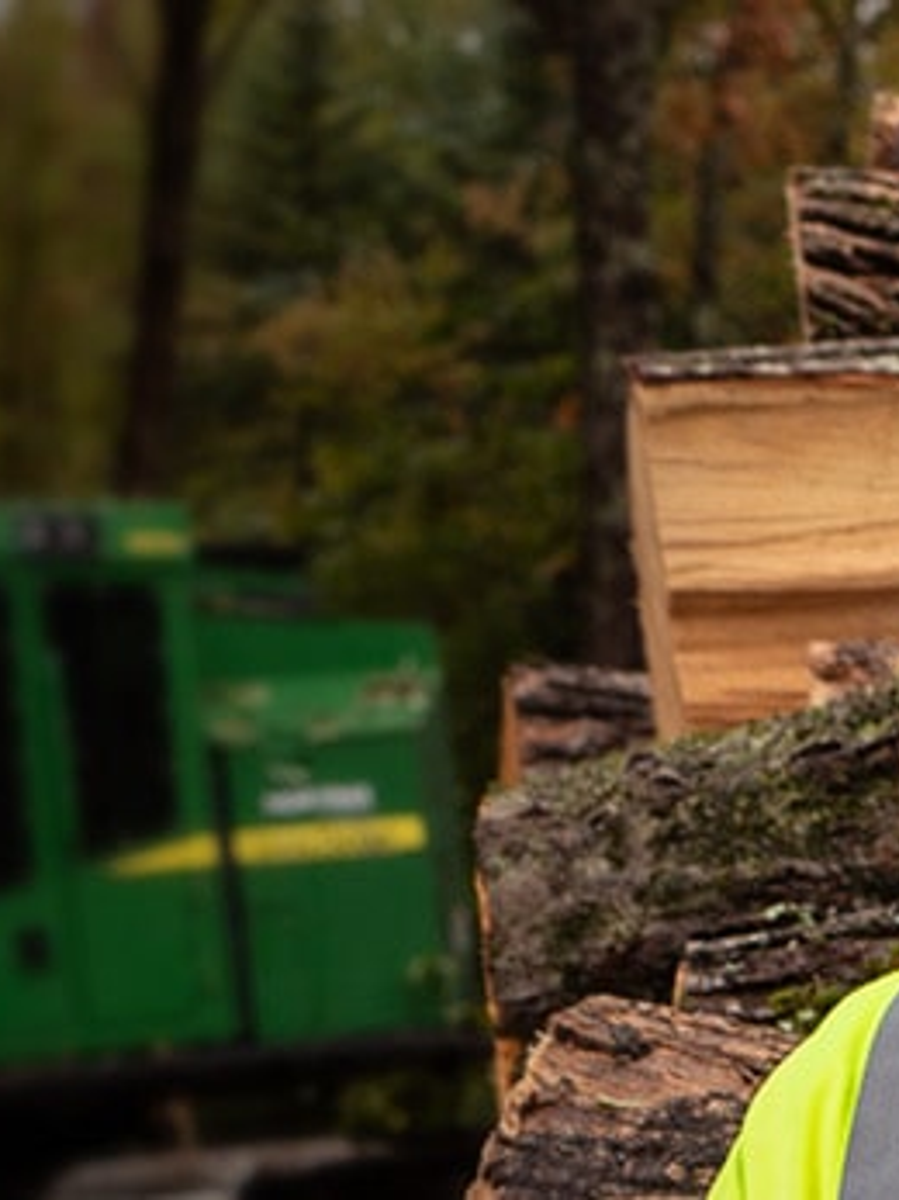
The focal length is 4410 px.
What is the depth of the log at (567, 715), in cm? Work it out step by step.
Edge pixels: (497, 723), (655, 723)
Real size ≈ 15.3 cm
Size in the image = 655 - 497 = 158 px
Distance = focal length · real size / size in the image = 4410 · 15.3 / 158 = 427.0 cm
